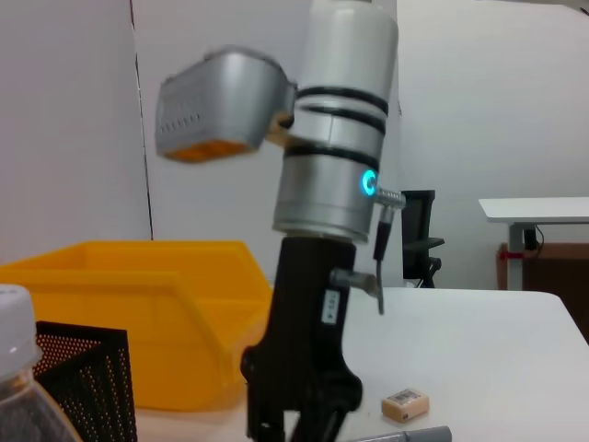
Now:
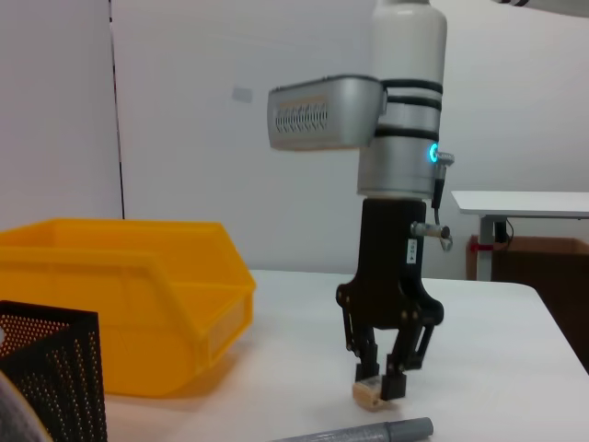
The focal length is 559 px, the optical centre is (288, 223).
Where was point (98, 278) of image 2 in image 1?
[128, 297]
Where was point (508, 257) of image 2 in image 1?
[539, 264]
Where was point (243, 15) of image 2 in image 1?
[261, 38]
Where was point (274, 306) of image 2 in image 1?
hidden
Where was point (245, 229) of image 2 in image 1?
[269, 245]
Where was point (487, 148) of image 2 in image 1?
[513, 155]
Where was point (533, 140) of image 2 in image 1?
[560, 145]
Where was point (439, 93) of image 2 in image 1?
moved
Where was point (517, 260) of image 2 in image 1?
[549, 267]
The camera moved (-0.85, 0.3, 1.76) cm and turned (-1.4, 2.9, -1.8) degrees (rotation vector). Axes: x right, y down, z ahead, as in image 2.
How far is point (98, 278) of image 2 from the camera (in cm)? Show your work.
Same point in image 1: (128, 297)
Lens distortion: small
Corrected for the turn = (128, 297) rotated by (1.4, -2.9, 1.8) degrees = (95, 279)
Shift in x = 95 - 98 = -3 px, too small to triangulate
Depth by eye ≈ 42.9 cm
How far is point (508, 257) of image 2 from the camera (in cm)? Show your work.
Same point in image 1: (539, 264)
Lens distortion: small
Corrected for the turn = (539, 264) rotated by (1.4, -2.9, 1.8) degrees = (504, 257)
Shift in x = 504 - 508 = -4 px, too small to triangulate
Depth by eye ≈ 225.6 cm
